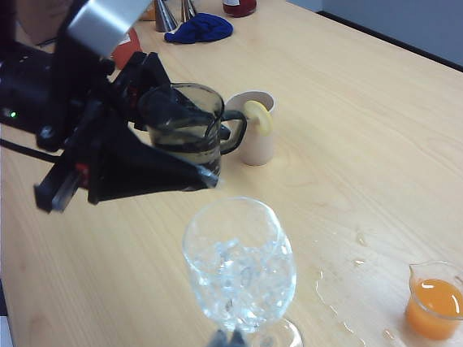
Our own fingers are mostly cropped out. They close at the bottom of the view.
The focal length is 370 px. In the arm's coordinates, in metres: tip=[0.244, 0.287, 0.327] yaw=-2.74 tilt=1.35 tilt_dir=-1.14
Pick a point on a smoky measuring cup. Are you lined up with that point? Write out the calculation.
Smoky measuring cup: at (188, 122)
Spot straight below the gripper: below the image
Gap right in the image: about -0.051 m
Gap up in the image: about 0.168 m
Image right, in the arm's axes = (cos(yaw), sin(yaw)) = (cos(-2.74), sin(-2.74)) = (-0.920, -0.391)
Image up, in the arm's axes = (-sin(yaw), cos(yaw)) = (0.391, -0.920)
Move = gap right * image right + gap up * image up = -0.051 * (-0.920, -0.391) + 0.168 * (0.391, -0.920) = (0.113, -0.135) m
New position = tip + move = (0.244, 0.287) + (0.113, -0.135) = (0.357, 0.152) m
Distance to move = sqrt(0.113^2 + (-0.135)^2) = 0.176 m
Lined up (within 0.02 m)? 0.176 >= 0.02, so no
